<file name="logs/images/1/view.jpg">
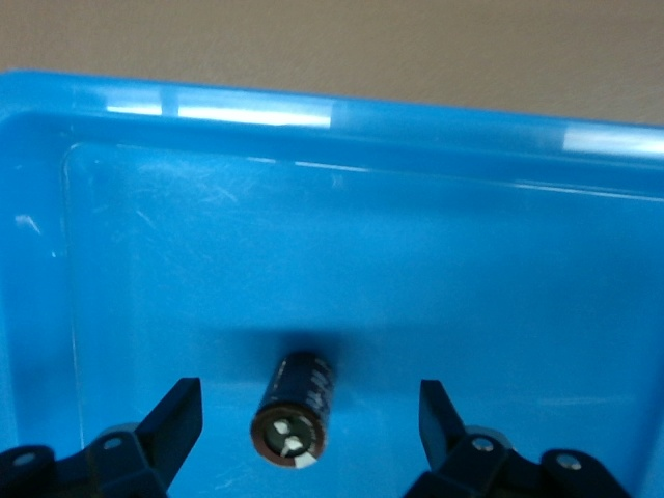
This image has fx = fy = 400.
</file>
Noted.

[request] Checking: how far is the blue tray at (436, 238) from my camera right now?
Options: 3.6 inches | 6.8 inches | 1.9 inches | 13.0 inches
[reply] 6.8 inches
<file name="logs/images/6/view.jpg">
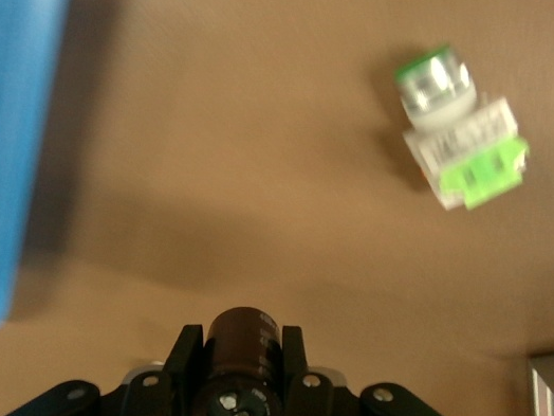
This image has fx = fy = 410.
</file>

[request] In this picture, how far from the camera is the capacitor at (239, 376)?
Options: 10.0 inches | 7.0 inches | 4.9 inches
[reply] 4.9 inches
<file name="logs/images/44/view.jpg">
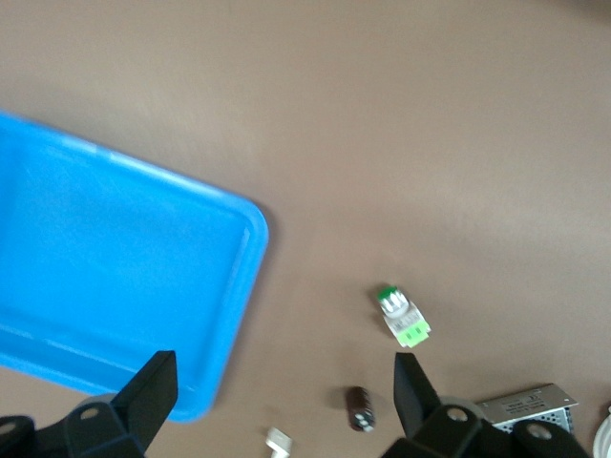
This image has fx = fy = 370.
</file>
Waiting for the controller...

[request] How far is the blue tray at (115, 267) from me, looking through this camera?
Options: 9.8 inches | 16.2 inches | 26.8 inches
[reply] 16.2 inches
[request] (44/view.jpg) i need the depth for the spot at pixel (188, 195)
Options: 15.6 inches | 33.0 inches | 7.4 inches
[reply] 15.6 inches
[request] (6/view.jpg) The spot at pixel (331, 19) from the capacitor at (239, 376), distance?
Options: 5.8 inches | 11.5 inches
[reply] 5.8 inches
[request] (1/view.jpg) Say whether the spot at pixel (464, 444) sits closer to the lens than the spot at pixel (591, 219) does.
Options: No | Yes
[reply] Yes
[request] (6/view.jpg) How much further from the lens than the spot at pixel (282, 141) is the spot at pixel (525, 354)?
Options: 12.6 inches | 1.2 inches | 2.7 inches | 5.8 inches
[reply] 1.2 inches
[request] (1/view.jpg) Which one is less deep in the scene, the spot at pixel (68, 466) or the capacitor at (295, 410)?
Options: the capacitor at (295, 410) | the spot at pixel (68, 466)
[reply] the spot at pixel (68, 466)
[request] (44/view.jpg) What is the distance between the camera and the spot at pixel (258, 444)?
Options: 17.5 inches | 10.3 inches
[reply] 17.5 inches
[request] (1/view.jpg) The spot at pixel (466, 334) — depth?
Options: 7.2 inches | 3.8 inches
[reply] 7.2 inches
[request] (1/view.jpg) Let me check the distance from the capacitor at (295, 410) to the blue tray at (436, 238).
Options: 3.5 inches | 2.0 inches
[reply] 3.5 inches
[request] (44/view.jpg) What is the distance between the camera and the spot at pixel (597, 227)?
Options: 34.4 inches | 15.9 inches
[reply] 15.9 inches
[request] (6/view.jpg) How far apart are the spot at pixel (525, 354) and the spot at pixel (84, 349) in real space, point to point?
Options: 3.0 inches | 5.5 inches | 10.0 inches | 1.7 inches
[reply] 10.0 inches
